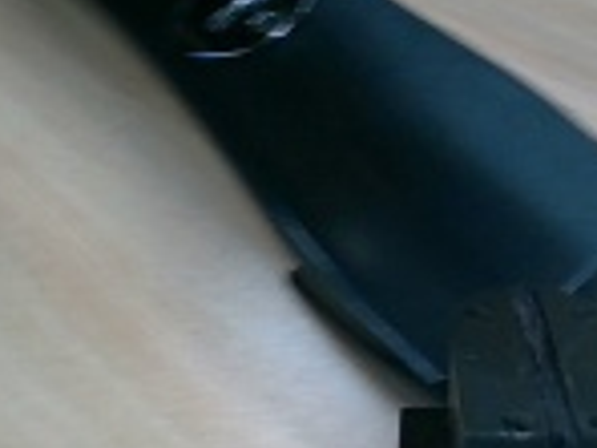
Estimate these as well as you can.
<question>How far would I have to move to get from the spot at pixel (276, 50) to the spot at pixel (167, 381) in a straight line?
(A) 4 centimetres (B) 6 centimetres</question>
<answer>(B) 6 centimetres</answer>
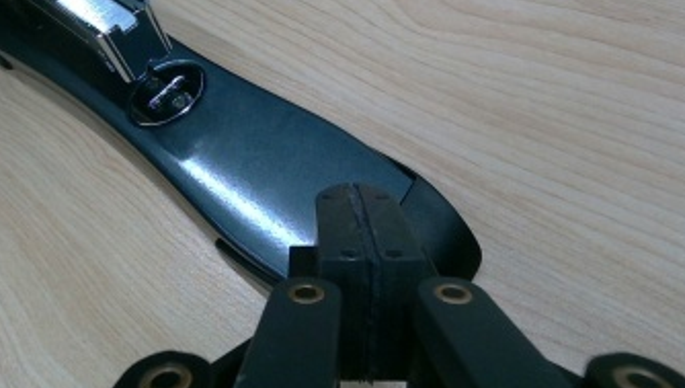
<question>How far would I have to move to get from the spot at pixel (493, 187) to the spot at pixel (351, 56) in a straight line?
(A) 7 centimetres (B) 3 centimetres (C) 5 centimetres</question>
<answer>(A) 7 centimetres</answer>
